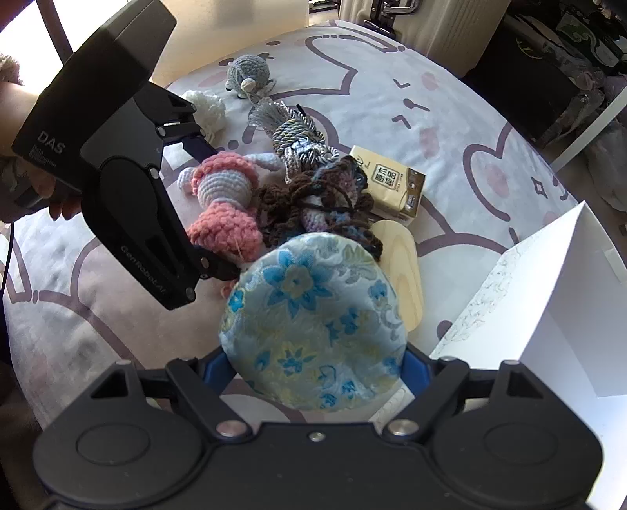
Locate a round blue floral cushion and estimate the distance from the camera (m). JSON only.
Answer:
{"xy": [314, 326], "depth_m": 0.113}

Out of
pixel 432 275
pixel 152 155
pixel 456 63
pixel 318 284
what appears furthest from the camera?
pixel 456 63

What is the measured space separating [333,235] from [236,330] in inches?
2.09

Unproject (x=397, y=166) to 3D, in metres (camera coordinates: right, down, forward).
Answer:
(0.071, -0.096, 0.247)

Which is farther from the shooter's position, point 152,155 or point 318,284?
point 152,155

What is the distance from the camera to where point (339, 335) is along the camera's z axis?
114 millimetres

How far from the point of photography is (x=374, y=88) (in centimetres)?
32.1

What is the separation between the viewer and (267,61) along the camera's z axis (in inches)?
12.97

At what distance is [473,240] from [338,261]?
0.213 metres

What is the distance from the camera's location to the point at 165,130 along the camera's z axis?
0.162m

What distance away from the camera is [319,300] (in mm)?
110

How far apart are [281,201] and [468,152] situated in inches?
9.85

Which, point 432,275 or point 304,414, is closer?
point 304,414

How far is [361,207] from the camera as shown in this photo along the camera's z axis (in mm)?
208

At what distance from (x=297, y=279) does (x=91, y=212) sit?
0.102m

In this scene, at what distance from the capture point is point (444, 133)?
306 mm

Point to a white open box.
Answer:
(549,298)

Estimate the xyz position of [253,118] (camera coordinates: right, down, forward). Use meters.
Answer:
(-0.062, -0.144, 0.243)

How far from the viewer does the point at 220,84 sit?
0.306m
